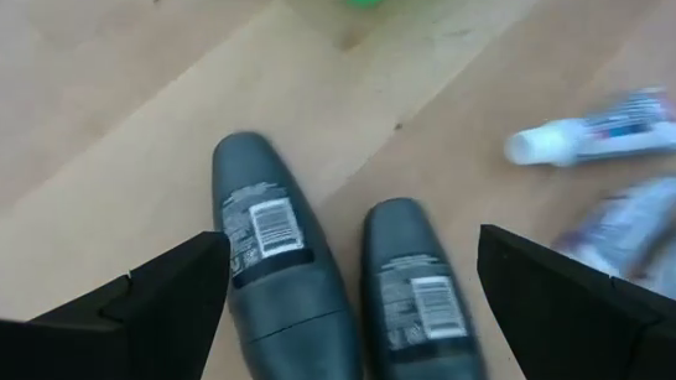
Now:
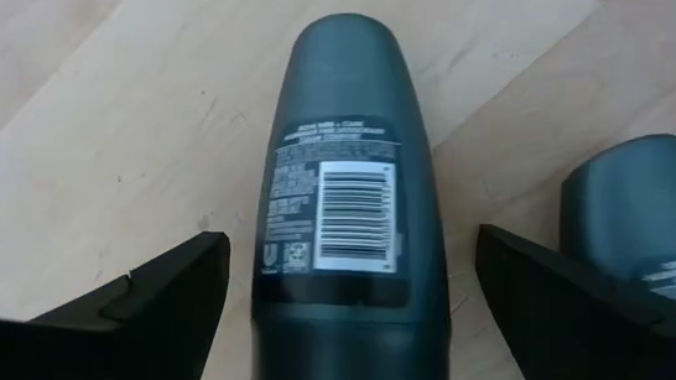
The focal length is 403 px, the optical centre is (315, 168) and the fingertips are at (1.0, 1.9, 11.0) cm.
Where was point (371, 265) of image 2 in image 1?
[291, 247]
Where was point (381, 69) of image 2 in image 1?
[265, 157]
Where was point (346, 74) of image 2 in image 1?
[248, 161]
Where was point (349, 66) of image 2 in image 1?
[248, 157]
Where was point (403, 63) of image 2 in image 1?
[276, 154]
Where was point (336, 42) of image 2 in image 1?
[238, 146]
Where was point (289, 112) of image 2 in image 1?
[222, 187]
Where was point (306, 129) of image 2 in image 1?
[236, 193]
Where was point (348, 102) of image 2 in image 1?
[254, 175]
